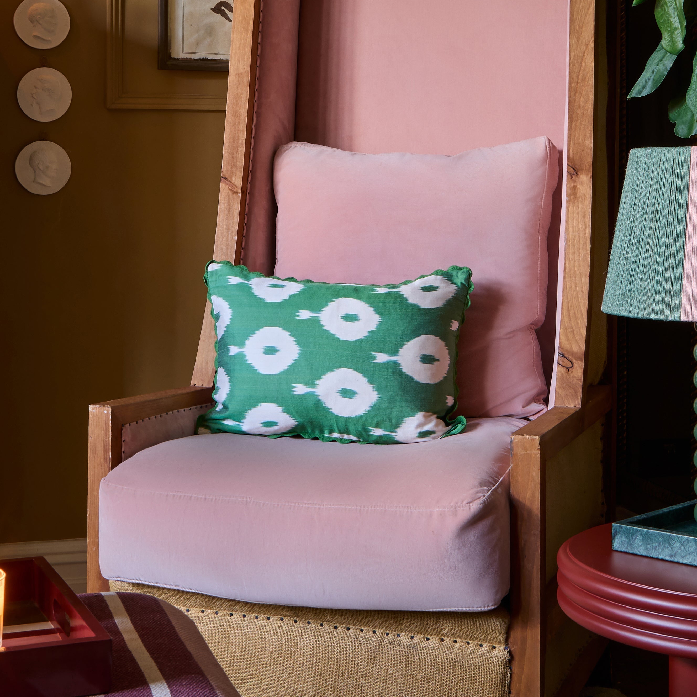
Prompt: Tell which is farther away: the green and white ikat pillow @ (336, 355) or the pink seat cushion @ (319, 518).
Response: green and white ikat pillow

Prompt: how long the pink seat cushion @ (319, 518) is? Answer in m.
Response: 0.62

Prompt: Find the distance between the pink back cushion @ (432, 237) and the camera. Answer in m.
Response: 2.78

